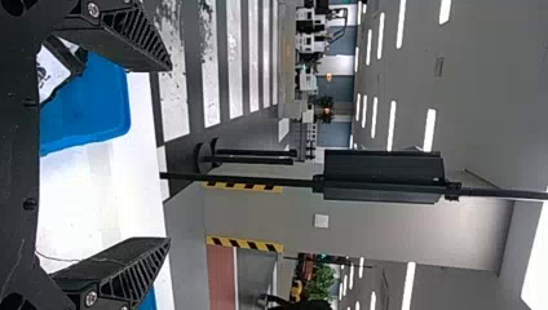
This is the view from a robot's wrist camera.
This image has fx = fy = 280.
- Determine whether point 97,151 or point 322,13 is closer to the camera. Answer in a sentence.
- The nearer one is point 97,151.
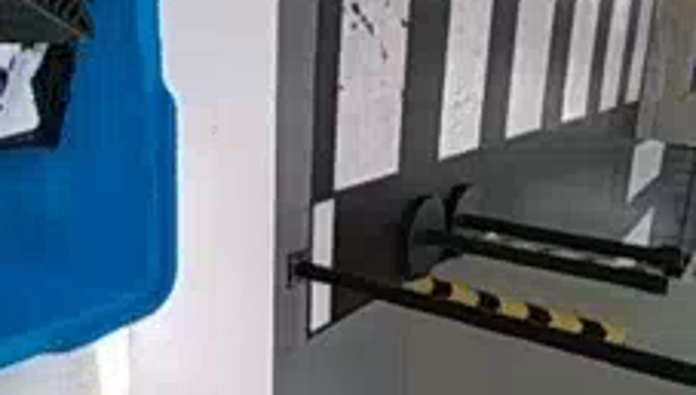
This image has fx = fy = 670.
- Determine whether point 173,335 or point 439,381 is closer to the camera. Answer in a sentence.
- The nearer one is point 173,335.
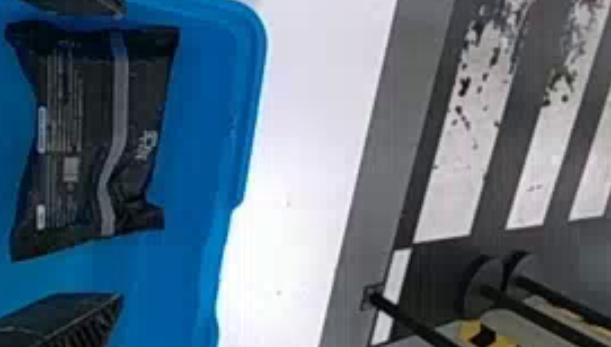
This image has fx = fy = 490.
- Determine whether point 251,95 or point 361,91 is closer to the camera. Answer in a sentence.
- The nearer one is point 251,95.
